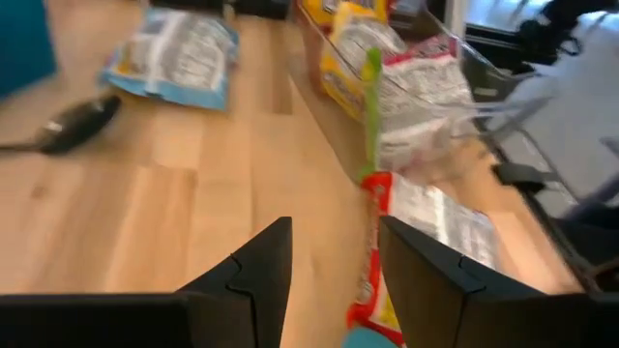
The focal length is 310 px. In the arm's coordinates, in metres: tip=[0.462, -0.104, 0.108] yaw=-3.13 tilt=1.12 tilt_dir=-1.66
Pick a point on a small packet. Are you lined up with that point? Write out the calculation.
Small packet: pixel (362, 33)
Spot straight below the gripper: (291, 337)
Error right in the picture: about 0.044 m
Error up in the picture: about 0.247 m
Picture right, in the arm's axes = (cos(yaw), sin(yaw)) = (cos(-3.13), sin(-3.13)) = (-1.000, -0.012)
Picture up, in the arm's axes = (-sin(yaw), cos(yaw)) = (0.012, -1.000)
Move = error right * picture right + error up * picture up = 0.044 * (-1.000, -0.012) + 0.247 * (0.012, -1.000) = (-0.041, -0.248) m
Goal = tip + move = (0.462, -0.104) + (-0.041, -0.248) = (0.421, -0.352) m
Length of the move = sqrt((-0.041)^2 + (-0.248)^2) = 0.251 m
Lined up (within 0.02 m)? 0.251 >= 0.02, so no
